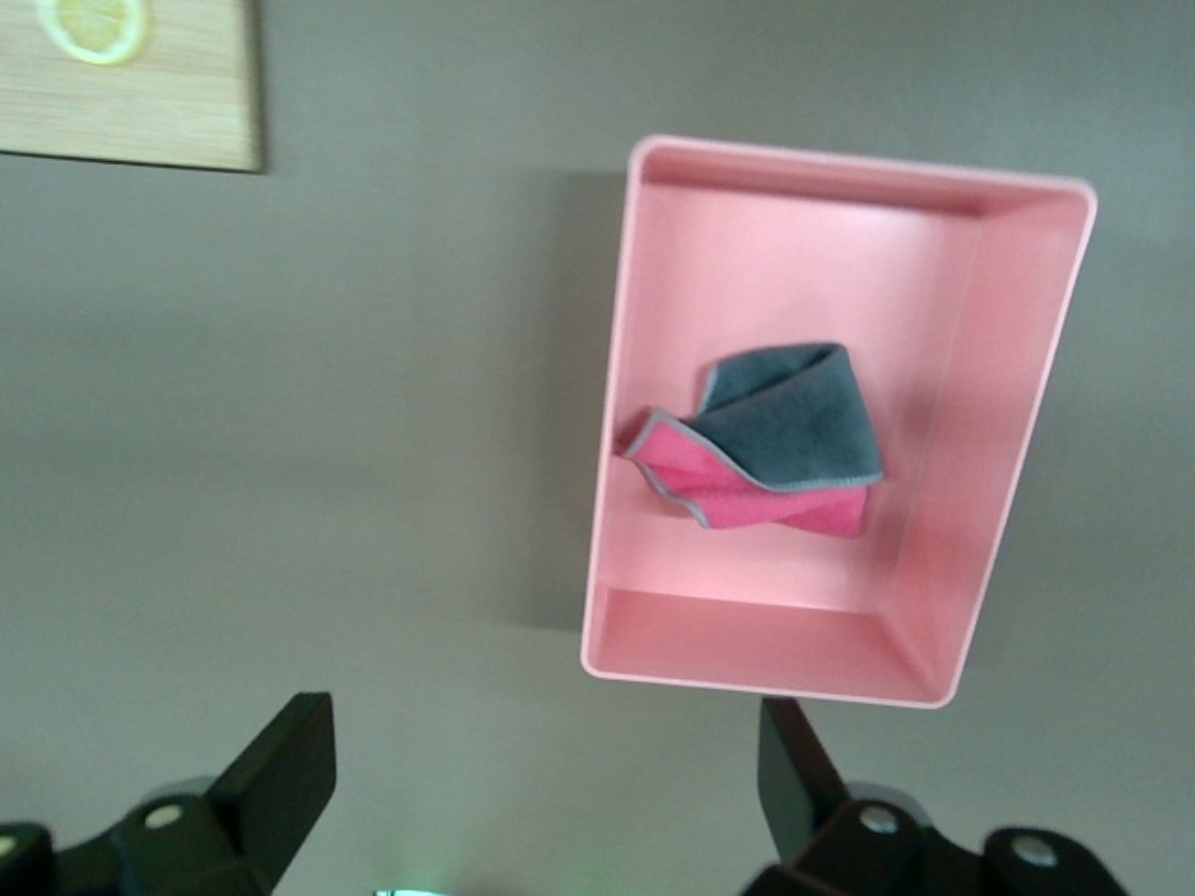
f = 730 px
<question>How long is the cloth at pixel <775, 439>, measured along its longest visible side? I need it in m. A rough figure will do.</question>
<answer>0.17m</answer>
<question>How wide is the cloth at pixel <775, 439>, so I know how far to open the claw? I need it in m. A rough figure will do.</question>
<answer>0.12m</answer>
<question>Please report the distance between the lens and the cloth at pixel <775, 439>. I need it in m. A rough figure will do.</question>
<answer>0.49m</answer>
